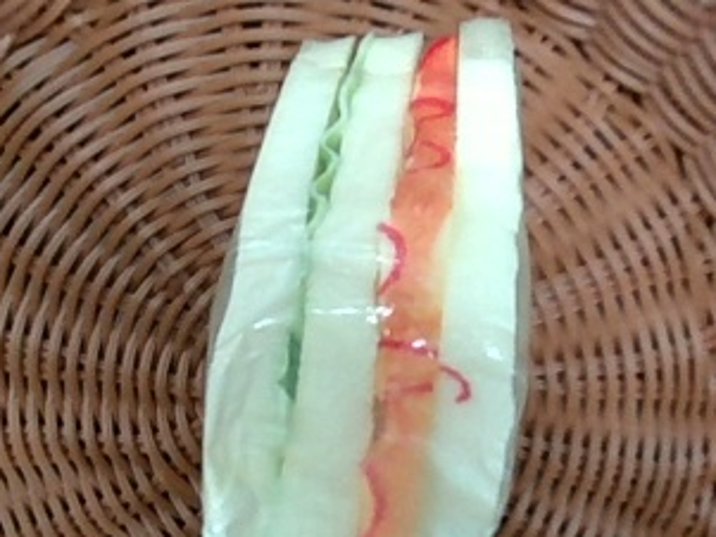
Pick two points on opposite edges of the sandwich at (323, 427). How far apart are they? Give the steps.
Physical size ≈ 4.8 cm
Edge pixels: (205, 427), (519, 427)
Apparent size = 519 - 205 = 314 px
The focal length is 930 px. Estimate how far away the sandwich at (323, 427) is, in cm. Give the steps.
Depth = focal length * physical size / apparent size = 930 * 4.8 / 314 = 14.2 cm
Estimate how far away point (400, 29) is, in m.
0.224
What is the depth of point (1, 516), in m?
0.244
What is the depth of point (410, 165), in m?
0.153
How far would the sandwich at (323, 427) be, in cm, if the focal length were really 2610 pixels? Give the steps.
Depth = focal length * physical size / apparent size = 2610 * 4.8 / 314 = 39.9 cm
